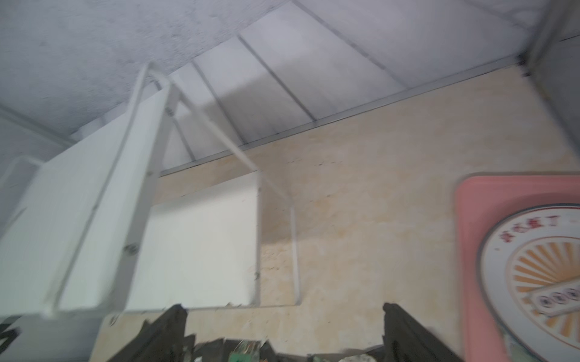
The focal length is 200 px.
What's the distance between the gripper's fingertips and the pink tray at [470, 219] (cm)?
approx. 37.3 cm

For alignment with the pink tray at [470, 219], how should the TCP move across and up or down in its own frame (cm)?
right by 29.3 cm; down by 9.3 cm

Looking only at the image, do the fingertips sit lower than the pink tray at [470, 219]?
yes

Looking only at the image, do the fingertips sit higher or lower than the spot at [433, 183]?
lower

